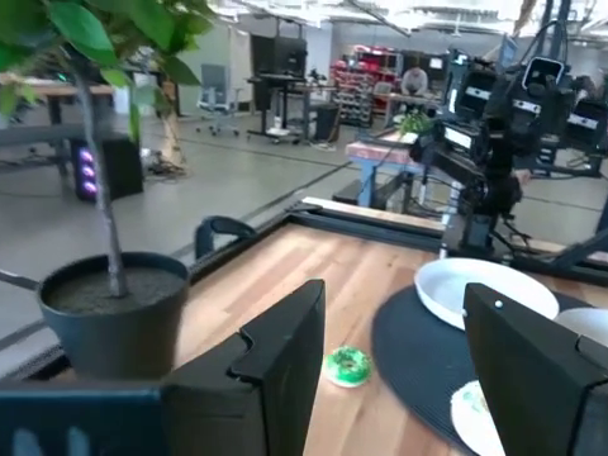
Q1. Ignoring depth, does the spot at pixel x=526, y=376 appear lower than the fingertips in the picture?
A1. Yes

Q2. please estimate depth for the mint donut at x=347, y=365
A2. 417 millimetres

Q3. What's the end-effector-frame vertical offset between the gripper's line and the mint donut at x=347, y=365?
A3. Down 214 millimetres

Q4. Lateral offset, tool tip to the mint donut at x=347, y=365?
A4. Left 30 millimetres

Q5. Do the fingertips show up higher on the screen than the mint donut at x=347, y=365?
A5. Yes

